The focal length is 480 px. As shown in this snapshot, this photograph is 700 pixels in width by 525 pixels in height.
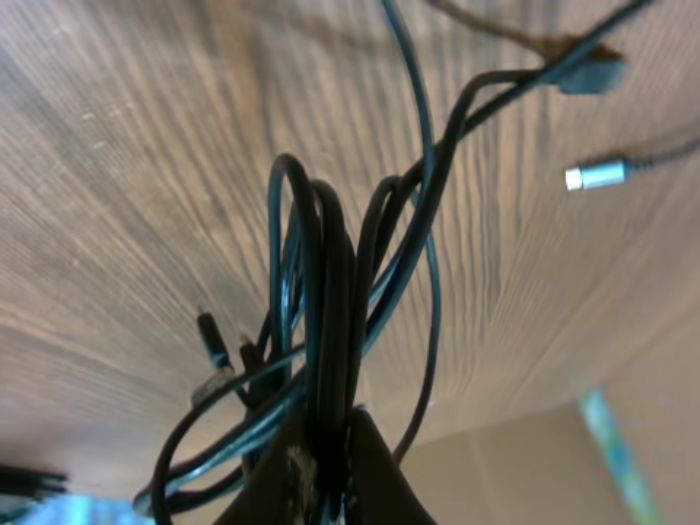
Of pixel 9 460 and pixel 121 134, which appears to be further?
pixel 9 460

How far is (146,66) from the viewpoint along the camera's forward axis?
15.0 centimetres

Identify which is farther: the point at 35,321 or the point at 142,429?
the point at 142,429

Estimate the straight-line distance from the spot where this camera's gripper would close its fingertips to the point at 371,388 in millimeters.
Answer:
426

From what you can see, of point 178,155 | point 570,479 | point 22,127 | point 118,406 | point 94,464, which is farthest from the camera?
point 570,479

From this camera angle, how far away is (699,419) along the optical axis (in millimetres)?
586

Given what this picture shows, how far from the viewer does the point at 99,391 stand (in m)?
0.356

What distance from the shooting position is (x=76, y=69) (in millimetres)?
145

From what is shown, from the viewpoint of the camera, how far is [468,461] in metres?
0.871

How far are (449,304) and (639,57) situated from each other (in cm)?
21.0

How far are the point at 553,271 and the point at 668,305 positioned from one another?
8.86 inches

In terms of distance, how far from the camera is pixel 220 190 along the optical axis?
0.205 metres

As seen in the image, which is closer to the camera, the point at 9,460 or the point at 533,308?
the point at 533,308

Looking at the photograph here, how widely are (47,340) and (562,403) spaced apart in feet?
2.740

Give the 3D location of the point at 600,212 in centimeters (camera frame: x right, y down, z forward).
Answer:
(15.6, -3.1, 29.9)

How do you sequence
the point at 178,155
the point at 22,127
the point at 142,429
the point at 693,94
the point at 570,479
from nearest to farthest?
the point at 22,127
the point at 178,155
the point at 693,94
the point at 142,429
the point at 570,479

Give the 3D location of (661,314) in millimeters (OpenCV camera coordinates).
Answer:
(334, 56, 515)

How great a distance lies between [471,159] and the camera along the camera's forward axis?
0.748ft

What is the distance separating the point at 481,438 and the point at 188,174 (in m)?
0.846

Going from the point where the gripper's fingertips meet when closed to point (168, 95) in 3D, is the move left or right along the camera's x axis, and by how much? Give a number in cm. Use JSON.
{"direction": "left", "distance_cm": 5.9}

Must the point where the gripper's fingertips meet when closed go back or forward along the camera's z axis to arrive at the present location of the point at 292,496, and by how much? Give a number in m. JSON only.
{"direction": "back", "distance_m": 0.031}

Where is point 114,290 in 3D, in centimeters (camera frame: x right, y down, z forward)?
(-12.7, 1.5, 25.0)

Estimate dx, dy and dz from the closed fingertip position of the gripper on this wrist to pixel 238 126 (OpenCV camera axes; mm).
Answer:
(-39, -86, 84)

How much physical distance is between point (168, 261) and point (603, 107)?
0.221 meters

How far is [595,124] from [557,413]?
80.6 centimetres

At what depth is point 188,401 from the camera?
1.372 feet

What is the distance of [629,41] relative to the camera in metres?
0.190
